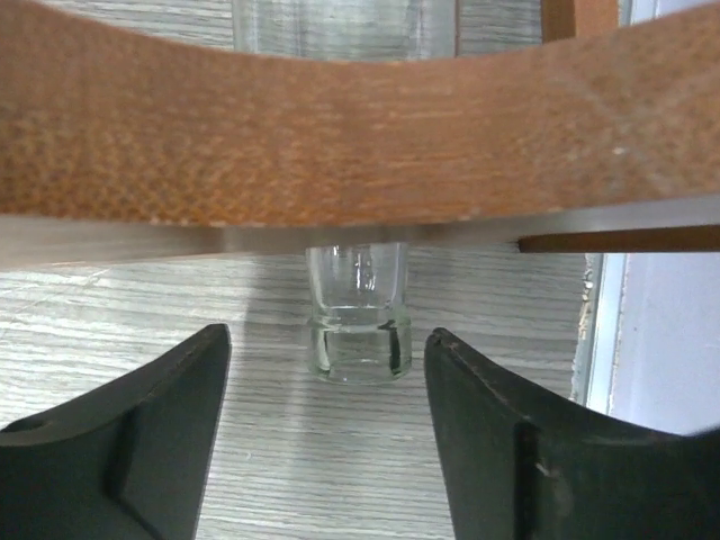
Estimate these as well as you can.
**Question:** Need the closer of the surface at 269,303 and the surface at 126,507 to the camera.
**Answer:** The surface at 126,507.

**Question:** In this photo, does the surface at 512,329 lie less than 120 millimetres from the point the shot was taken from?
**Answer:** No.

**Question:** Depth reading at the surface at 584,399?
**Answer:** Approximately 181 millimetres.

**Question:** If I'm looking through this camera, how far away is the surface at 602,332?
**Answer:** Approximately 180 millimetres.

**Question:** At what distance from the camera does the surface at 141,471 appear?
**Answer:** Approximately 82 millimetres.

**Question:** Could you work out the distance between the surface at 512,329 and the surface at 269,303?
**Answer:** Approximately 88 millimetres.

